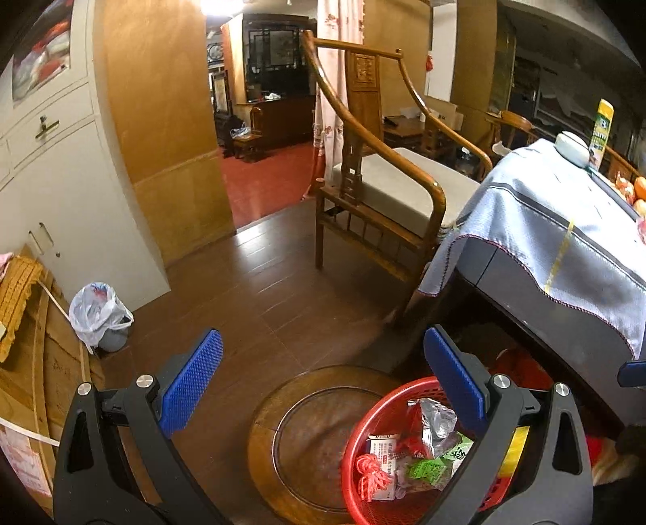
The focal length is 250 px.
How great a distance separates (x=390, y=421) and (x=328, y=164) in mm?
1640

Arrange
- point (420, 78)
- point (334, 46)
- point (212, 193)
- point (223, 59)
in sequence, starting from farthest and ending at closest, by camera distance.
1. point (223, 59)
2. point (420, 78)
3. point (212, 193)
4. point (334, 46)

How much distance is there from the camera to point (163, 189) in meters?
1.070

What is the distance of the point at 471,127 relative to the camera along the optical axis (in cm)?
179.1

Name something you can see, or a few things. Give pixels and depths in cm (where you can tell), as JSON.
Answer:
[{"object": "round wooden stool", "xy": [299, 440], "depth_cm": 32.2}, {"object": "pale blue cloth", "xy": [545, 226]}, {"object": "white cabinet", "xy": [77, 210]}, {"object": "plastic bag", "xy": [99, 311]}]

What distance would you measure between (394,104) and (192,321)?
7.261ft

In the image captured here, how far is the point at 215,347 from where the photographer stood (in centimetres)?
9.8

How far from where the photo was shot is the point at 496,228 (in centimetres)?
16.4

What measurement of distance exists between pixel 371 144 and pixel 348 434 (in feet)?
2.122

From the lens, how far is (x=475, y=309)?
278 millimetres

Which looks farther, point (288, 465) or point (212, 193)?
point (212, 193)

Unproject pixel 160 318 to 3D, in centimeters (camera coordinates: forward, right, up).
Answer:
(88.2, -70.1, -25.8)

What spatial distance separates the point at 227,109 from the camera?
2.720 metres

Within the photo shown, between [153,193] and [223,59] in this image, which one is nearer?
[153,193]

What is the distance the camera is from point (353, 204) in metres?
0.769

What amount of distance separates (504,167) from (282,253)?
112.1cm

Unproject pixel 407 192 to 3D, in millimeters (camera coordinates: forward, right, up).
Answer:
(683, 246, 194)

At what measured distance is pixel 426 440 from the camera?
0.207 metres
